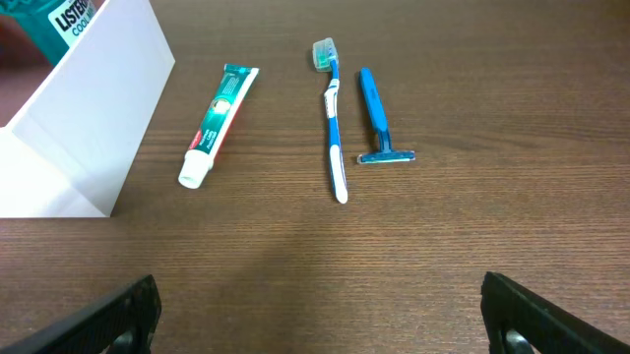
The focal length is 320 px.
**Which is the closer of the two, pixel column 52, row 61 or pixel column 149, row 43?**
pixel column 52, row 61

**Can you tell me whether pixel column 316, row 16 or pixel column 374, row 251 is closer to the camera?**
pixel column 374, row 251

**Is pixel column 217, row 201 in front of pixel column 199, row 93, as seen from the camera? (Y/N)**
Y

